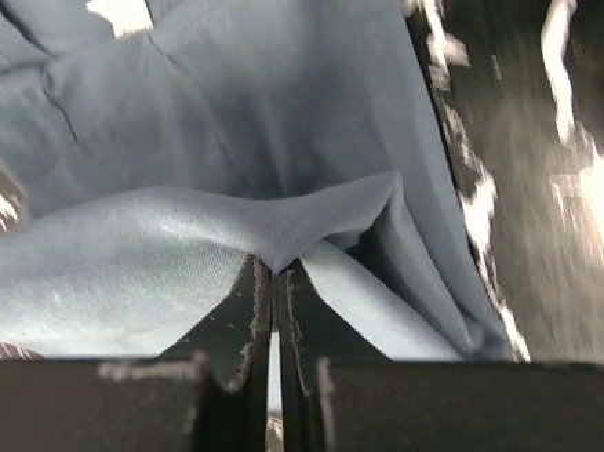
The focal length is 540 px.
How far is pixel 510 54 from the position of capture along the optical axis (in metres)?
0.19

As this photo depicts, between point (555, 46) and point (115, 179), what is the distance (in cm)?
21.7

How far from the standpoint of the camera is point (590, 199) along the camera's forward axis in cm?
20.3

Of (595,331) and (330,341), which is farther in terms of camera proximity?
(595,331)

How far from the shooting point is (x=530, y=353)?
250mm

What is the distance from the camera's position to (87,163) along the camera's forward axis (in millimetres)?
292

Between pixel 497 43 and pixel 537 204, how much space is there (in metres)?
0.07

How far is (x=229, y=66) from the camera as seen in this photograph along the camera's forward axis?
0.23 meters

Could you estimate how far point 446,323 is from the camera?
229 mm

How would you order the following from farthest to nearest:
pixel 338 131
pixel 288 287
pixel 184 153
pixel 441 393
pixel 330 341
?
pixel 184 153 → pixel 338 131 → pixel 288 287 → pixel 330 341 → pixel 441 393

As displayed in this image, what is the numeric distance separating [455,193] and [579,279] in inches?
2.34

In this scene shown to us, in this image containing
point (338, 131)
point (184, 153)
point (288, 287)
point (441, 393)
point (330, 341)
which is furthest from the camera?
point (184, 153)

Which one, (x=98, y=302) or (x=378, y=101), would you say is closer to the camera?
(x=98, y=302)

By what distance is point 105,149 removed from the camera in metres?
0.28

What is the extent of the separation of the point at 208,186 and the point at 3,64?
0.14 metres

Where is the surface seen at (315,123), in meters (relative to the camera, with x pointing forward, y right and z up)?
(0.229, 0.005, 0.044)

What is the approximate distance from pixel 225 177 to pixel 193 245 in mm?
91

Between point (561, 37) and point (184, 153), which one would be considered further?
point (184, 153)

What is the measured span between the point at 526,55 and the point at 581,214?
0.213ft

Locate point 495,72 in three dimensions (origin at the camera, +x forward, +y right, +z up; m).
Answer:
(0.194, 0.070, 0.056)

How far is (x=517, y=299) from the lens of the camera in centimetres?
23.8

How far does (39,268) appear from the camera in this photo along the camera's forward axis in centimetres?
19.8

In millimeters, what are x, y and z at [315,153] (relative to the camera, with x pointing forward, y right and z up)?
(235, 6, 32)
